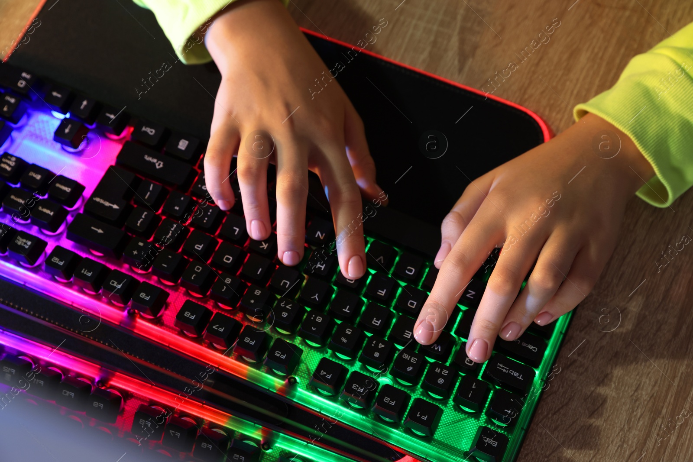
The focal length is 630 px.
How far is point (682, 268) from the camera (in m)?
0.381
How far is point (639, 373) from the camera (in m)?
0.361
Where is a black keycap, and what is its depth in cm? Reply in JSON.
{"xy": [156, 166], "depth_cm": 38.5}
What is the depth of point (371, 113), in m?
0.425
